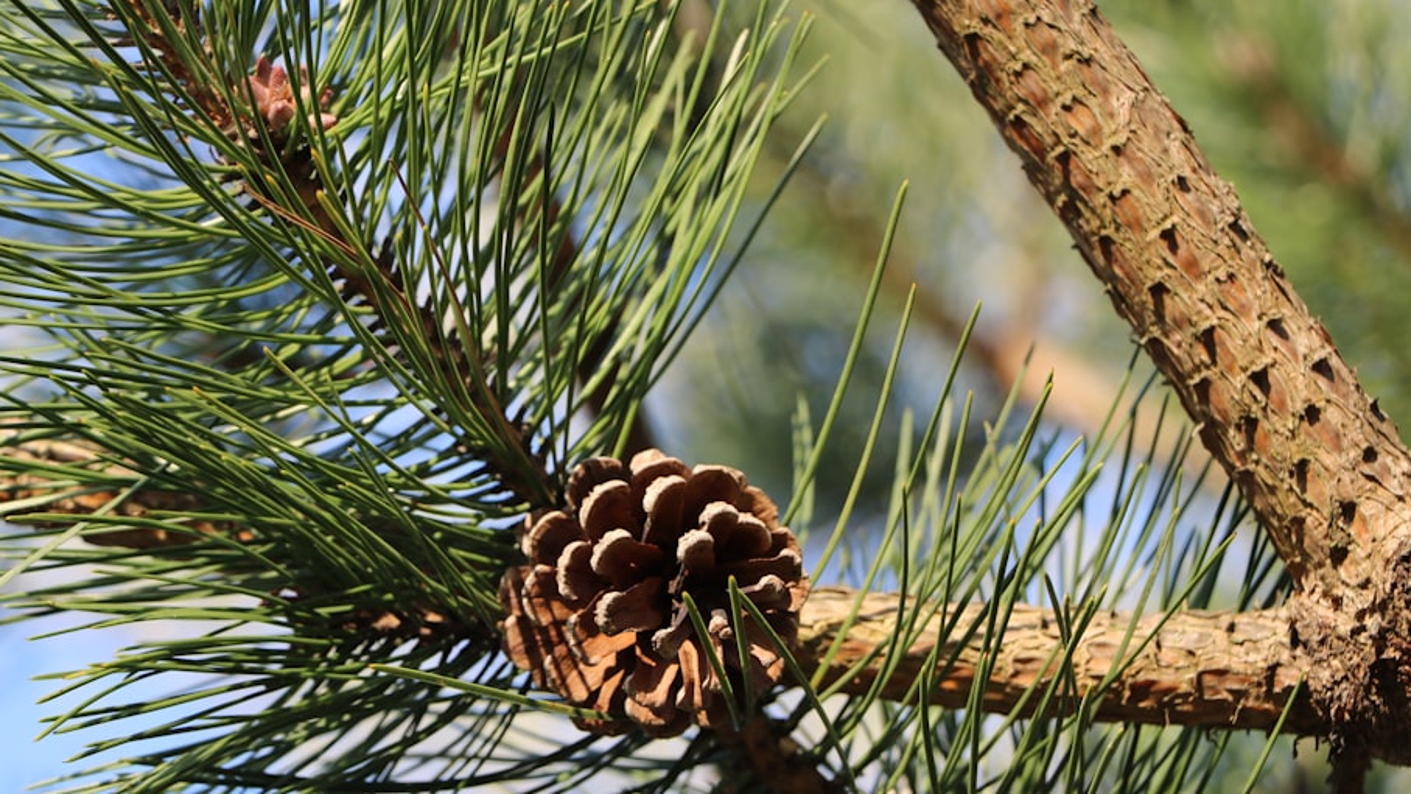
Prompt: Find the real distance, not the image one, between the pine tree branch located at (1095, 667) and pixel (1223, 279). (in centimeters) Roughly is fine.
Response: 8 cm

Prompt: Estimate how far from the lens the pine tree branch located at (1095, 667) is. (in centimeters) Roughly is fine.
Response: 42 cm

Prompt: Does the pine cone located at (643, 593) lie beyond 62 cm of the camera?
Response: nope

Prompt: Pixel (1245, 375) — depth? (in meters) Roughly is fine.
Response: 0.40 m

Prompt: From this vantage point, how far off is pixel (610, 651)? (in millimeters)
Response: 403 mm

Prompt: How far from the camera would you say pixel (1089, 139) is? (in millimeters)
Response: 407 mm

